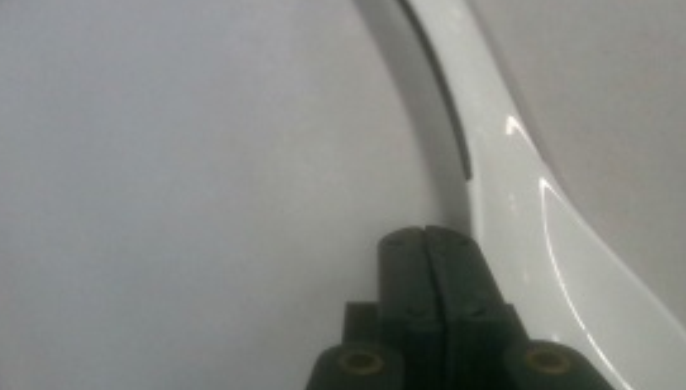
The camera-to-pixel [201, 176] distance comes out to 12.6 cm.
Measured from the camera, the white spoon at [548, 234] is 9.2 cm away.
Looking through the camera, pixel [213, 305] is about 11.8 cm away.
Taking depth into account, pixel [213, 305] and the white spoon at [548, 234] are 7.0 cm apart.
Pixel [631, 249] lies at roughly 10.8 cm from the camera.
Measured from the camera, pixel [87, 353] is 11.9 cm away.
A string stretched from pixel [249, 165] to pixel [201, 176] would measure 1.1 cm.
